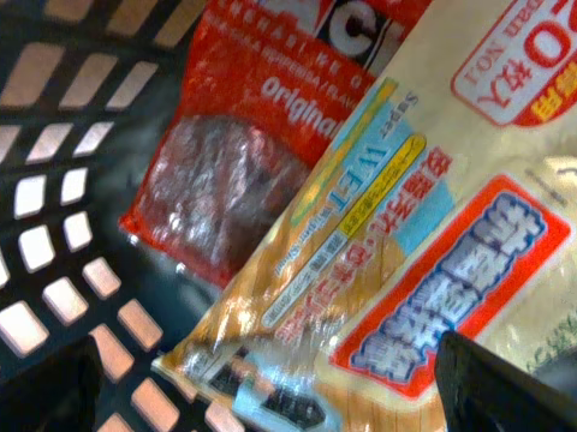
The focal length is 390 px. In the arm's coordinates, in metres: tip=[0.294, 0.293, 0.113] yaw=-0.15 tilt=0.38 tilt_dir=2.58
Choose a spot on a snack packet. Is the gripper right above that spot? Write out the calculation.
Snack packet: at (287, 58)
Where the gripper would land: (308, 287)
Gap right in the image ≈ -0.013 m
Gap up in the image ≈ 0.072 m
Image right, in the arm's axes = (cos(yaw), sin(yaw)) = (cos(-0.15), sin(-0.15)) = (0.989, -0.149)
Image up, in the arm's axes = (-sin(yaw), cos(yaw)) = (0.149, 0.989)
Move = gap right * image right + gap up * image up = -0.013 * (0.989, -0.149) + 0.072 * (0.149, 0.989) = (-0.002, 0.073) m
New position = tip + move = (0.294, 0.293) + (-0.002, 0.073) = (0.292, 0.366) m
Distance to move = sqrt((-0.002)^2 + 0.073^2) = 0.073 m
Lined up (within 0.02 m)? 0.073 >= 0.02, so no
